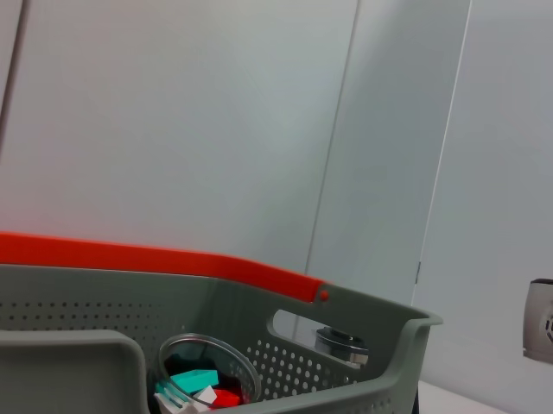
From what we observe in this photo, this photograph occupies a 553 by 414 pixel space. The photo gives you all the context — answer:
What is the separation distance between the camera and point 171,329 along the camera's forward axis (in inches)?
20.07

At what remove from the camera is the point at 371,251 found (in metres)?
0.84

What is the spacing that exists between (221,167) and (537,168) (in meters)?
0.60

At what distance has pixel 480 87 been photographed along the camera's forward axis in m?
0.97

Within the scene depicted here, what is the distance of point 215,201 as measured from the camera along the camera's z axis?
0.56 m

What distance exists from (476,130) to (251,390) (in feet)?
2.51

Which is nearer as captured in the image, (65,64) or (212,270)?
(65,64)

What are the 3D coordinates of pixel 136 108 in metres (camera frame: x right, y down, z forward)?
(-0.120, -0.092, 0.474)

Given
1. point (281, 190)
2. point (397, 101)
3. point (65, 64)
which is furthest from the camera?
point (397, 101)

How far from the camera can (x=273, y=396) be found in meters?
0.49

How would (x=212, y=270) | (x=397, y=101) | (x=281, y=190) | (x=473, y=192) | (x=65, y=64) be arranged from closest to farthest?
(x=65, y=64), (x=212, y=270), (x=281, y=190), (x=397, y=101), (x=473, y=192)

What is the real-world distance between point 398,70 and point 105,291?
1.877ft

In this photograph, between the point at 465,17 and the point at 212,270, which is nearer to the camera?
the point at 212,270

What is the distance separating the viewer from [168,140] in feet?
1.65

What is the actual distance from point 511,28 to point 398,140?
0.32 m

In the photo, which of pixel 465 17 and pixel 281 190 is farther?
pixel 465 17

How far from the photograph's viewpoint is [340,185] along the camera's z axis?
0.74 metres

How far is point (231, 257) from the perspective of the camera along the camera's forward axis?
54.4cm

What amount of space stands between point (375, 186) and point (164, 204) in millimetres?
407

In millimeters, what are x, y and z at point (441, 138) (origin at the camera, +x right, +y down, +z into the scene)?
(319, -136, 995)

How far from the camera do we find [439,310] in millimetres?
976

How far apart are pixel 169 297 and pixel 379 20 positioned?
0.50 meters

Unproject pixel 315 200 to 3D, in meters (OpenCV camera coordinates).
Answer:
(0.059, -0.013, 0.699)
